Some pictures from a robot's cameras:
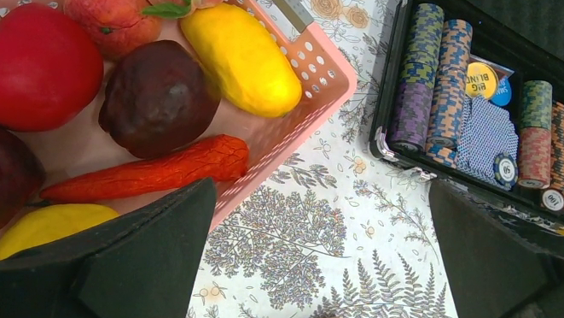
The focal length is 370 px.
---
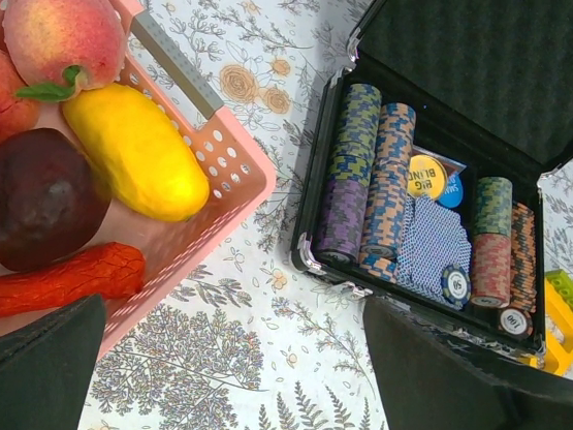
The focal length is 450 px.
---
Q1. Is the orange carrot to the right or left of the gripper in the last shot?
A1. left

